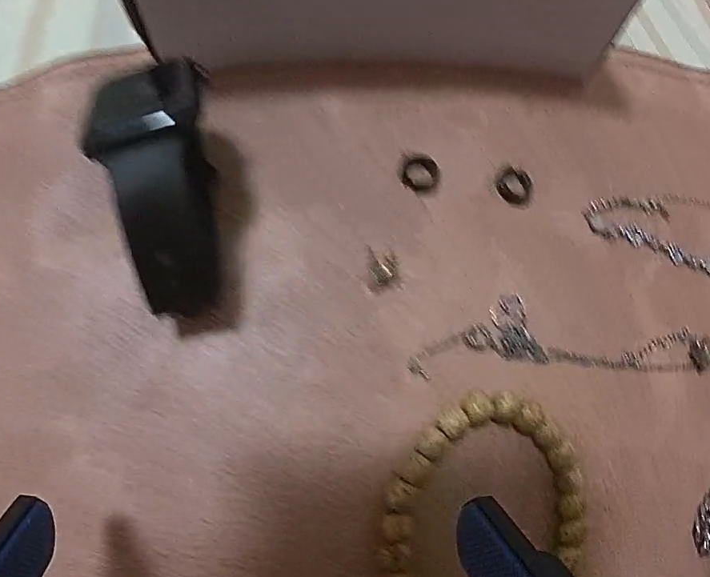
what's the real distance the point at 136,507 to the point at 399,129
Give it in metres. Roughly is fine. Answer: 0.15 metres.
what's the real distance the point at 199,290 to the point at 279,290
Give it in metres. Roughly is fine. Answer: 0.03 metres.
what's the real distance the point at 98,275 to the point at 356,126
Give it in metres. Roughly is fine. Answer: 0.10 metres.
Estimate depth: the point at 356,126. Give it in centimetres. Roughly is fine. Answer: 17 centimetres.
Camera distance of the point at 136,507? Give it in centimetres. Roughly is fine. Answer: 12 centimetres.
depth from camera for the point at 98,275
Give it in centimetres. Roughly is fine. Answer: 14 centimetres.
